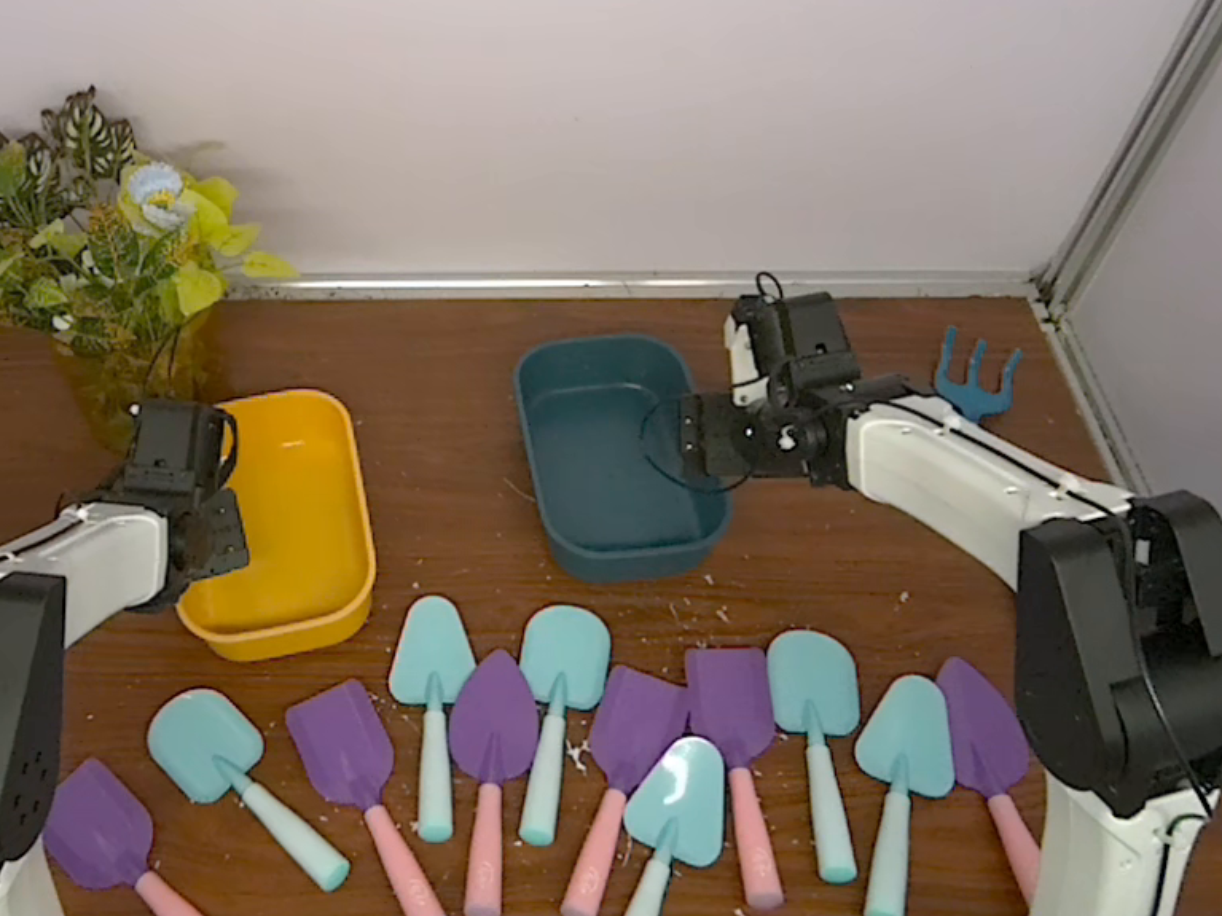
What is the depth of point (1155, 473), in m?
1.129
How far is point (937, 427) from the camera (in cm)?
67.5
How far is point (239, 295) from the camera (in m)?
1.264
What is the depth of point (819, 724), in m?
0.915
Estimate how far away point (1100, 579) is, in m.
0.533
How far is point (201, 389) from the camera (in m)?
1.135
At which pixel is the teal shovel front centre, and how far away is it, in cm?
(682, 778), 88.3 cm
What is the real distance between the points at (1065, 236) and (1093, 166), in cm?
9.1
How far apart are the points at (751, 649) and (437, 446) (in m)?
0.355
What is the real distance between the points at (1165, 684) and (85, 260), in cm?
82.4
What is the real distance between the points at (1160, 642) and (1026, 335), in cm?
70.8
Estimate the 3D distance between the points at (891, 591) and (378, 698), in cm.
44.9
